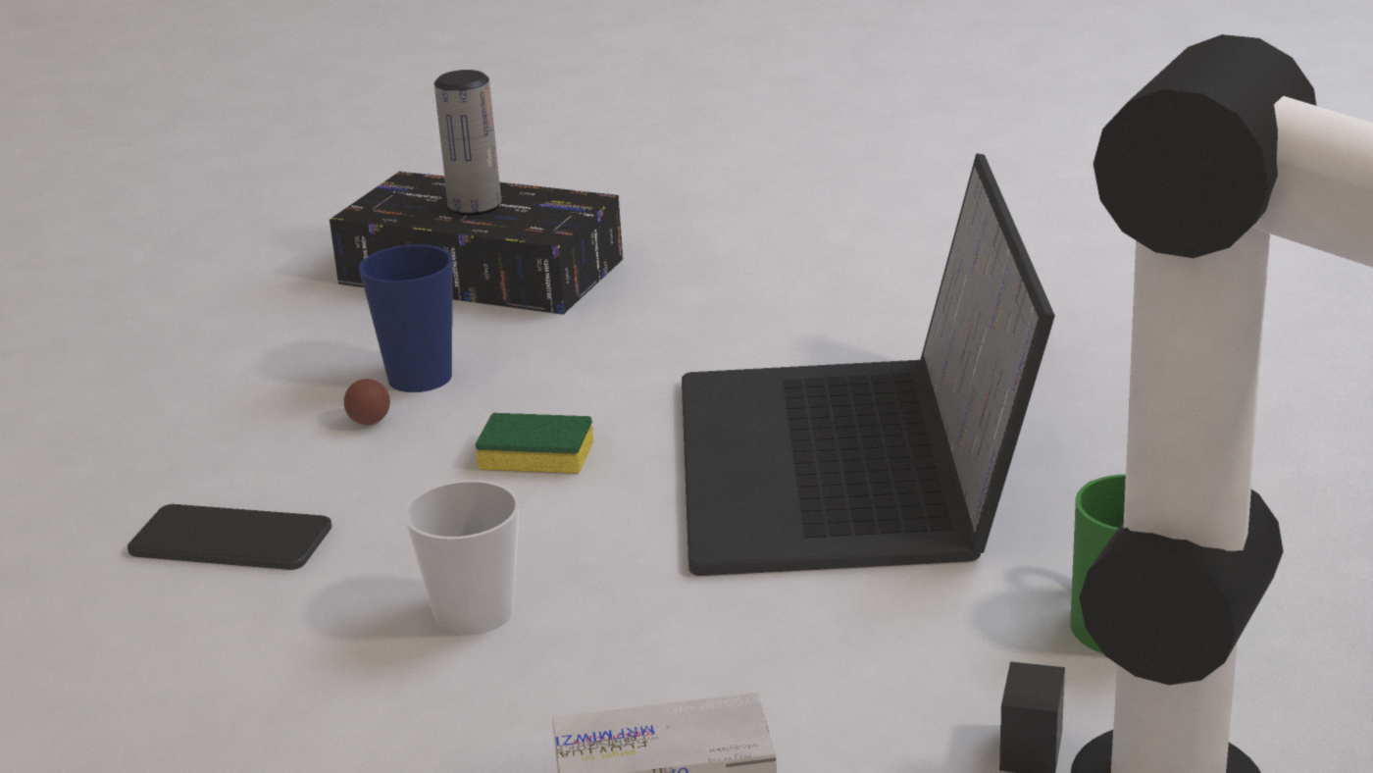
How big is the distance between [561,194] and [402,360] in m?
0.315

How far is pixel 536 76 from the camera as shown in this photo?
2566 mm

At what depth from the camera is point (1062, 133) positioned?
2278 mm

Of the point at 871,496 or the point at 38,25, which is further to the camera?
the point at 38,25

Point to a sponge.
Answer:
(534, 442)

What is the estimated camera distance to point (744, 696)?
121.3 centimetres

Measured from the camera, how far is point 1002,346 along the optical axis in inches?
58.30

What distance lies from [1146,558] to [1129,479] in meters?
0.046

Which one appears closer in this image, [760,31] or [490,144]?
[490,144]

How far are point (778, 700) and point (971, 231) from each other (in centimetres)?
48.5

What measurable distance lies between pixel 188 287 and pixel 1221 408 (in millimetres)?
1248

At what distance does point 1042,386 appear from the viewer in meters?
1.724

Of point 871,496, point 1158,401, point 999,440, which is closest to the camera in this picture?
point 1158,401

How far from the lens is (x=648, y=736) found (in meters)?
1.183

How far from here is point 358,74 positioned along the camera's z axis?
2.611 metres

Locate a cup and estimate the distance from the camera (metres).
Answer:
[412, 314], 1.730 metres

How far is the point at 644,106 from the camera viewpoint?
7.996ft

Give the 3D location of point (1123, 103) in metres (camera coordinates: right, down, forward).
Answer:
(0.517, -0.335, 2.359)

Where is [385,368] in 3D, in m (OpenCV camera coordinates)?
(-0.268, -0.016, 1.779)
